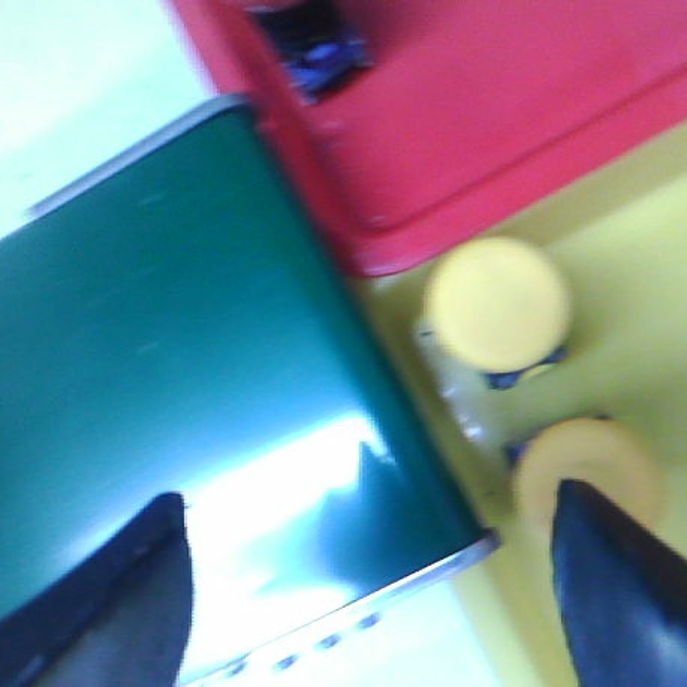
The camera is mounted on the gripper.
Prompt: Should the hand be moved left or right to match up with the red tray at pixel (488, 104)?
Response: Right

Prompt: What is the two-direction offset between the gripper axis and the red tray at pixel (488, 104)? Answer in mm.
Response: 42 mm right and 57 mm up

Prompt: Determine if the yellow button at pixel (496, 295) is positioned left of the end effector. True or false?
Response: False

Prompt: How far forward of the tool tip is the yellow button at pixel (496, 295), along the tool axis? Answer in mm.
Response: ~97 mm

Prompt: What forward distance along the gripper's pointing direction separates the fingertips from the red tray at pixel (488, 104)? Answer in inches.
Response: ~7.8 in

